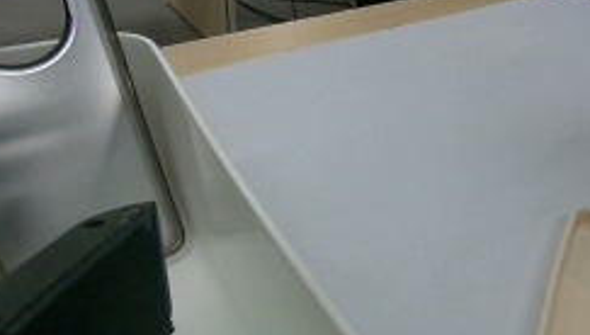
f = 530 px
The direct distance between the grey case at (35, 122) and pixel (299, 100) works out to 201 mm.
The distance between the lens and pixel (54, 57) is 256 mm.
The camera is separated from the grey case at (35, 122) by 254 mm.
